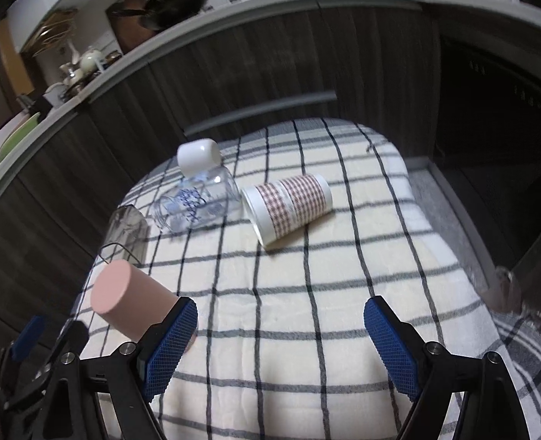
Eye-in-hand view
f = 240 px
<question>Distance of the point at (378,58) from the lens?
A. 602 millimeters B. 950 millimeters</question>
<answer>A.</answer>
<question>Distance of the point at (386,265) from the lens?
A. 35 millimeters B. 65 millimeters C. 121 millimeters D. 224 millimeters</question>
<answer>D.</answer>
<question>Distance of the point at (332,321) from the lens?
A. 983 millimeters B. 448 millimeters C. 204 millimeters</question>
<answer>C.</answer>
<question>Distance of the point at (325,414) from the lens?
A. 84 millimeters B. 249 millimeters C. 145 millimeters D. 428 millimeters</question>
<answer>C.</answer>
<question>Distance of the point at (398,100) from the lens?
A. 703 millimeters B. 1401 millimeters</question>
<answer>A.</answer>
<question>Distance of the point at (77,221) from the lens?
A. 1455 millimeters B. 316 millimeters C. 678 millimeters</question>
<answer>C.</answer>
